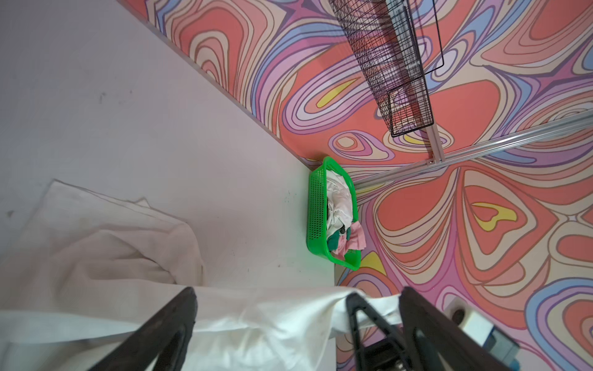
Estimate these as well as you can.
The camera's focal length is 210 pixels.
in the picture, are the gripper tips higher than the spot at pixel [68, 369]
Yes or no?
Yes.

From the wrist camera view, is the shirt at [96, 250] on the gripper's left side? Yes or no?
Yes.

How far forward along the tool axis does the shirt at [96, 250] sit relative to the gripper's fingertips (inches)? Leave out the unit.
6.8

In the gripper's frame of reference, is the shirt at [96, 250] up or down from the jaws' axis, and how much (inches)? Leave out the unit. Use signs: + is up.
-5.3

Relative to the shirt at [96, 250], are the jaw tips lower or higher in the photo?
Lower.

